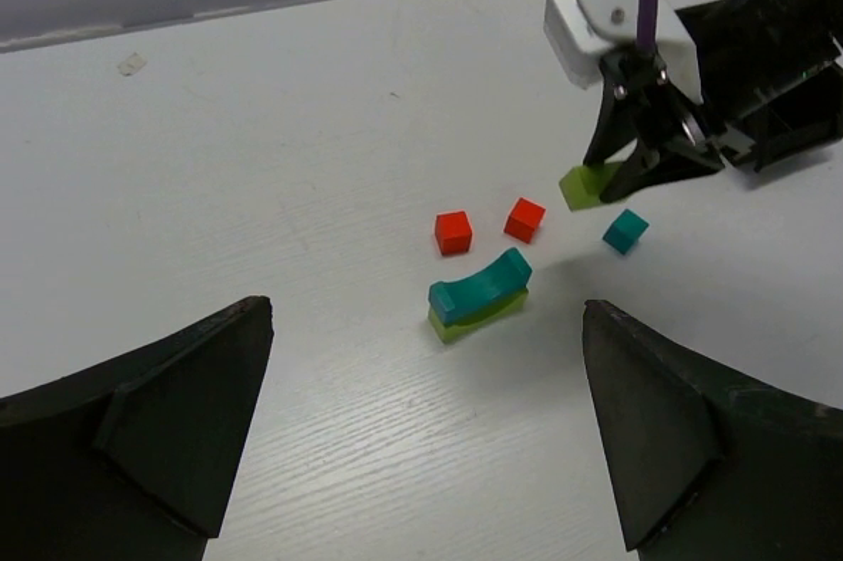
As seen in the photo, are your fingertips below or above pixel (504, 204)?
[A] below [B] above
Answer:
[A]
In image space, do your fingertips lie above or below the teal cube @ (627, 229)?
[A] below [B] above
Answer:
[A]
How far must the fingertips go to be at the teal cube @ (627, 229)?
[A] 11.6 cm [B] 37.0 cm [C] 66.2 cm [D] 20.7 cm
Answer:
[B]
